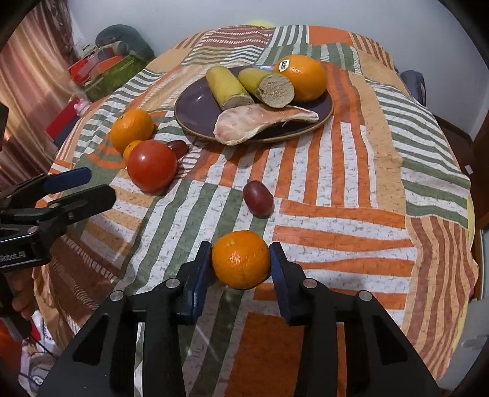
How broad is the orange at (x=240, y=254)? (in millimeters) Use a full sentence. The true width of the orange at (x=240, y=254) is 34 millimeters.
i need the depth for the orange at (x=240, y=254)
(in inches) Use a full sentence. The orange at (x=240, y=254) appears at a camera distance of 4.0 inches.
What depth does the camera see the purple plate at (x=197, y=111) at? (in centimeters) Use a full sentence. The purple plate at (x=197, y=111) lies at roughly 21.1 centimeters from the camera.
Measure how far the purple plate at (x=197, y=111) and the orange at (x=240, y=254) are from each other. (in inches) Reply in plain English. Straight-line distance, the purple plate at (x=197, y=111) to the orange at (x=240, y=254): 7.3 inches.
